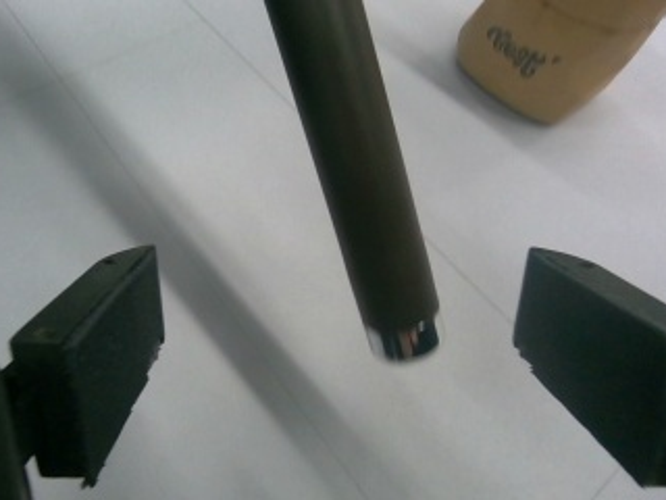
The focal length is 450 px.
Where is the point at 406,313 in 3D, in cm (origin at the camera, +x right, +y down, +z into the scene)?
(1.7, 1.5, 10.8)

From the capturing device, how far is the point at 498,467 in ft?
0.556

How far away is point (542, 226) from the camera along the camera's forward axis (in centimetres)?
22.3

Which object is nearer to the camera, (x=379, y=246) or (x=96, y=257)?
(x=379, y=246)

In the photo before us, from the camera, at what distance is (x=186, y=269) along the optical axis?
7.57 inches

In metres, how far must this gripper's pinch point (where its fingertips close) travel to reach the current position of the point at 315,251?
0.091

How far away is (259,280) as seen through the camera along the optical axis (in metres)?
0.194

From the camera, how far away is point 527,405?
182mm

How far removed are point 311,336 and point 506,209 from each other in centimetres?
11.5

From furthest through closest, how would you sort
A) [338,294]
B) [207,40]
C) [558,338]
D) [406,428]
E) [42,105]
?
[207,40]
[42,105]
[338,294]
[406,428]
[558,338]

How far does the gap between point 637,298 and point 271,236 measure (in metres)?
0.149

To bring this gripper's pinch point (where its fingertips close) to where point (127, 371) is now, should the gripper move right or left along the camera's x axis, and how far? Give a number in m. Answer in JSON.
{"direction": "left", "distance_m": 0.036}

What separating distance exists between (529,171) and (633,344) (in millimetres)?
182

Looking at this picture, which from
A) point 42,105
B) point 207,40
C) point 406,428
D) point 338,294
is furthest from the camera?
point 207,40

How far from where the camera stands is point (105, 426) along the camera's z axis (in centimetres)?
6.9

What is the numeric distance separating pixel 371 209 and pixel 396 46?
210 millimetres

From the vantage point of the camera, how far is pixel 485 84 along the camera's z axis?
10.01 inches

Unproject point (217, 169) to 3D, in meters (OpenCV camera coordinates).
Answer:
(-0.057, -0.040, 0.219)

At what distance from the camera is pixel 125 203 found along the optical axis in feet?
0.672

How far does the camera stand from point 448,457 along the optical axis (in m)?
0.169

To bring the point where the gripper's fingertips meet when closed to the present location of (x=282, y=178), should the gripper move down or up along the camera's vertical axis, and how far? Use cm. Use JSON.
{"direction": "up", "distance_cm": 4.2}

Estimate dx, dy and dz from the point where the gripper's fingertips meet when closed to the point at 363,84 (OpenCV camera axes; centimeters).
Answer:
(0.7, -4.1, -1.7)

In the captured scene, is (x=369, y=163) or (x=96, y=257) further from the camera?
(x=96, y=257)

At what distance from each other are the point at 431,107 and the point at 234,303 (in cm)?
15.4

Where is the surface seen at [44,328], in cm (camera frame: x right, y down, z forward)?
(-4.2, 1.1, 6.2)

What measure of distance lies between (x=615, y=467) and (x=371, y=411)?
3.58 inches

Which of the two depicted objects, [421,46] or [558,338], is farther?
[421,46]
